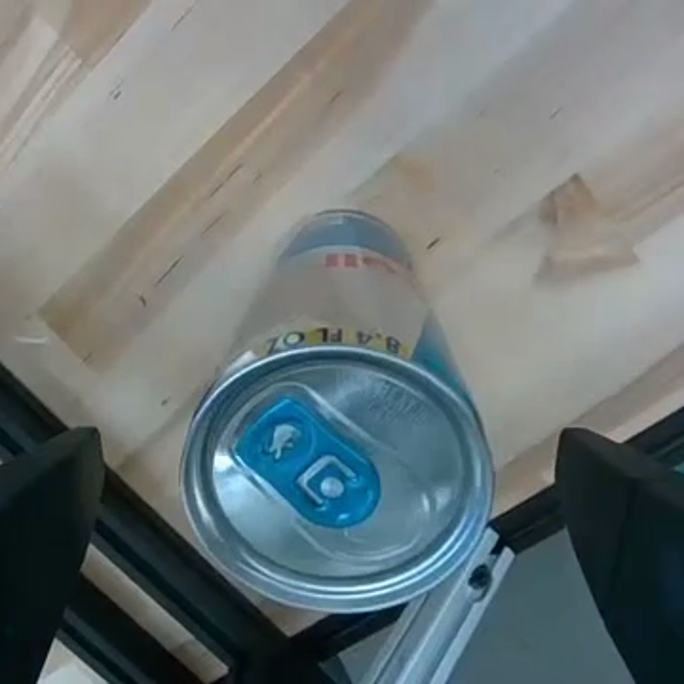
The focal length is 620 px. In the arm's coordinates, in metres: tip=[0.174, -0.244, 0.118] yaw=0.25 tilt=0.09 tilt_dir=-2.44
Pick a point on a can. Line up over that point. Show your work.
Can: pixel (339, 462)
Where the gripper would land: (322, 454)
Gap right in the image ≈ 0.003 m
Gap up in the image ≈ 0.007 m
Image right, in the arm's axes = (cos(yaw), sin(yaw)) = (cos(0.25), sin(0.25)) = (0.969, 0.247)
Image up, in the arm's axes = (-sin(yaw), cos(yaw)) = (-0.247, 0.969)
Move = gap right × image right + gap up × image up = 0.003 × (0.969, 0.247) + 0.007 × (-0.247, 0.969) = (0.001, 0.008) m
Target = tip + move = (0.174, -0.244) + (0.001, 0.008) = (0.175, -0.236) m
Distance to move = √(0.001² + 0.008²) = 0.008 m
Lined up to begin with (within 0.02 m)? 0.008 < 0.02, so yes
